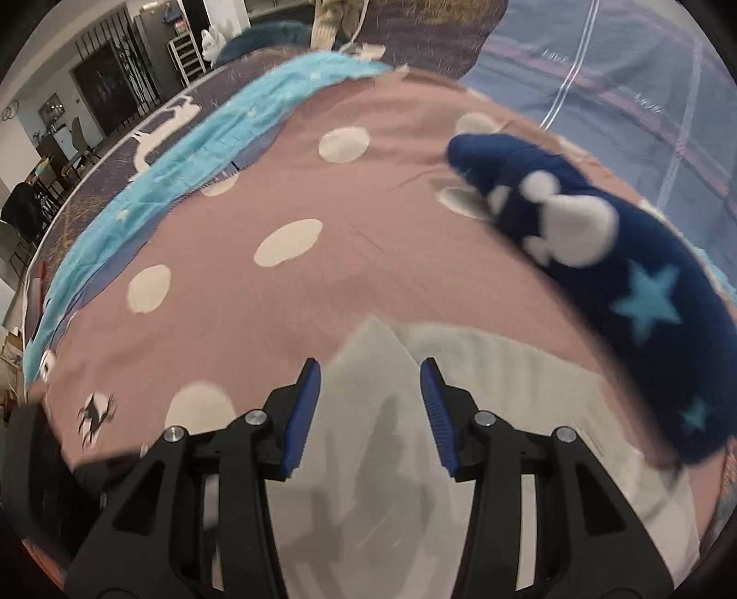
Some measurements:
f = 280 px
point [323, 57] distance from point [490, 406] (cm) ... 63.2
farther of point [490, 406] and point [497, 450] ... point [490, 406]
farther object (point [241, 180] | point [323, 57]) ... point [323, 57]
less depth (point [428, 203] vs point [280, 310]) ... point [280, 310]
